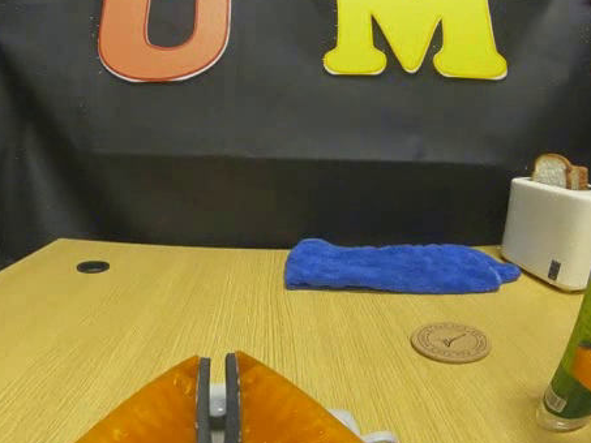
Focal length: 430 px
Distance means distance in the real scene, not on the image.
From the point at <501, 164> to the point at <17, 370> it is 77.7 centimetres.
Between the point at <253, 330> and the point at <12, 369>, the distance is 25.0 centimetres.
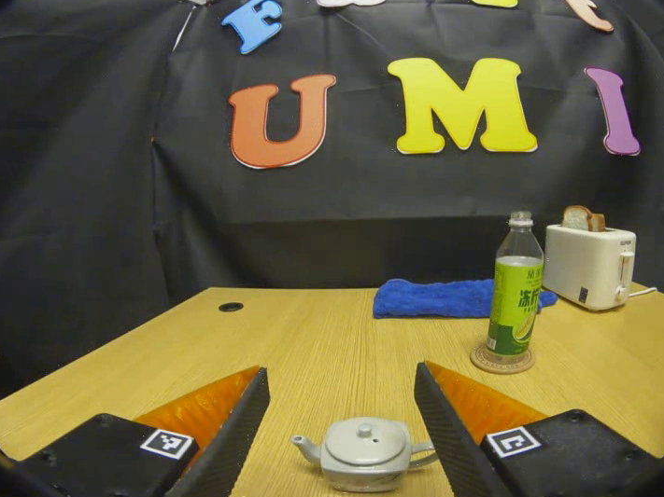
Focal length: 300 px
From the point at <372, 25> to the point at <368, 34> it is 4.5 centimetres.
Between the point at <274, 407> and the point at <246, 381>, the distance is 17.4 centimetres.
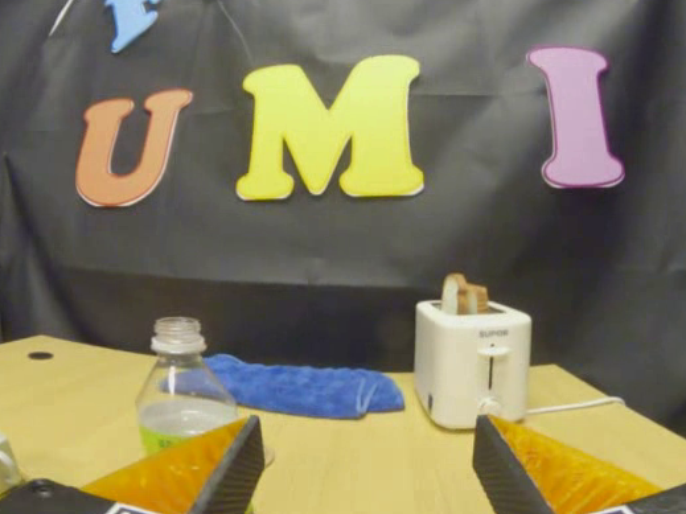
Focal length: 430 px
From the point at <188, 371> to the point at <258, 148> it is 65.3 centimetres.
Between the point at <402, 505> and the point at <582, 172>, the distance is 59.7 centimetres.
